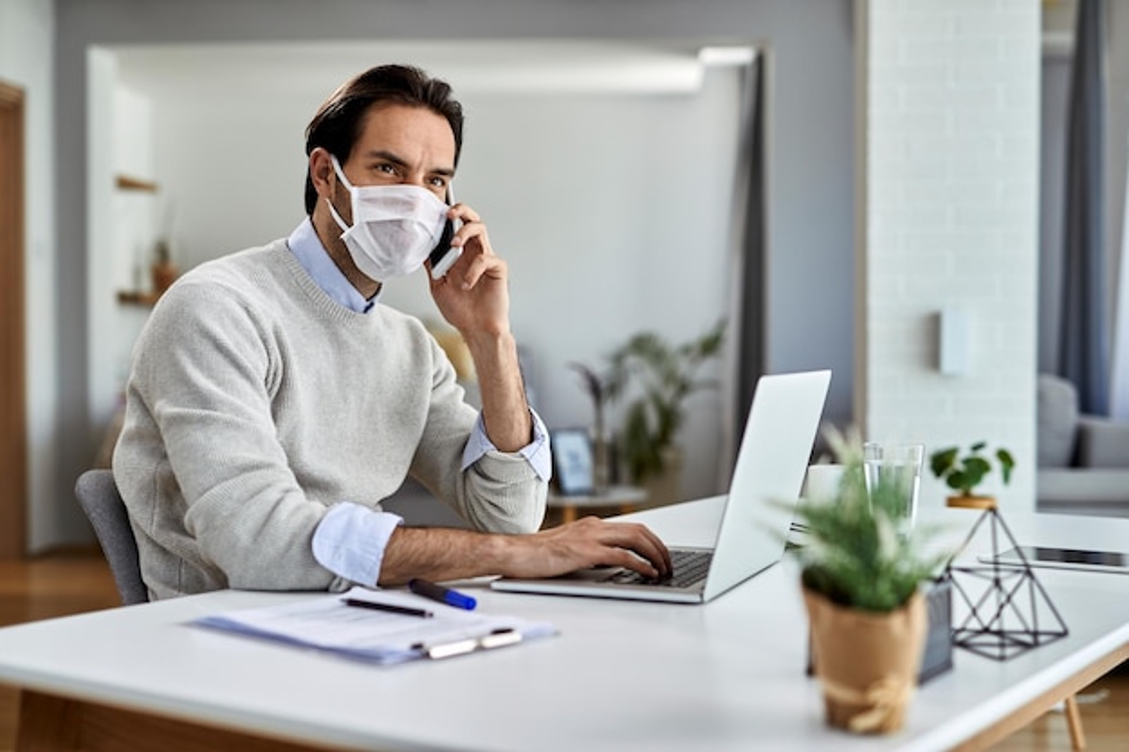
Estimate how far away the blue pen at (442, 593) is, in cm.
136.6
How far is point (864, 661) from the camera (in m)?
0.884
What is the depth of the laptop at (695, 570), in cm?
140.9
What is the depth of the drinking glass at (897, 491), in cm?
163.4
